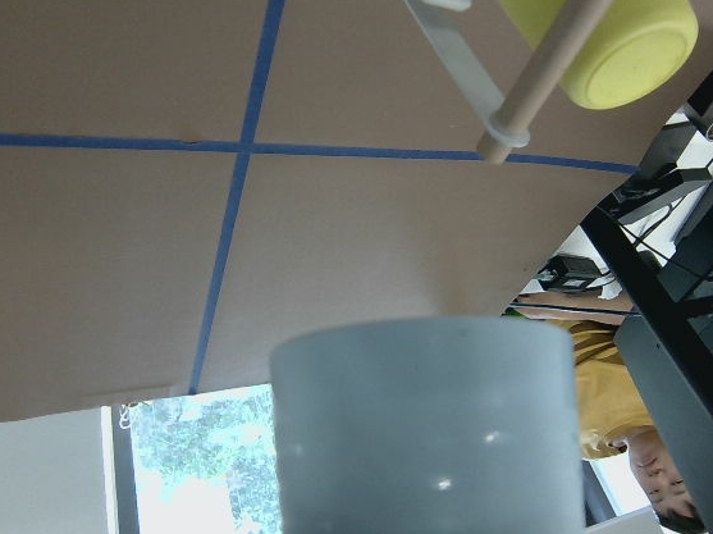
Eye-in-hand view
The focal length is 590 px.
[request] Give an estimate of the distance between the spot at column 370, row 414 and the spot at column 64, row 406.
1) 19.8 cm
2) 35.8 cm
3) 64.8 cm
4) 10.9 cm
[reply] 3
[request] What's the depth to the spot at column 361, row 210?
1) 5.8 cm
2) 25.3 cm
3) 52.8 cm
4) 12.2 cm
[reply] 3
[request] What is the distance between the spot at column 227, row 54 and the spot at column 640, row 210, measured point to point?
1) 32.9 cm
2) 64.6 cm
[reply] 2
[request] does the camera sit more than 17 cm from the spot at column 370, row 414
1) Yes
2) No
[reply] 2
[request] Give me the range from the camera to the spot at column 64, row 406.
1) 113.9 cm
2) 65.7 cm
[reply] 2
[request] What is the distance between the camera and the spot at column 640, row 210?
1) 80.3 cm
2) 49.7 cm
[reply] 1
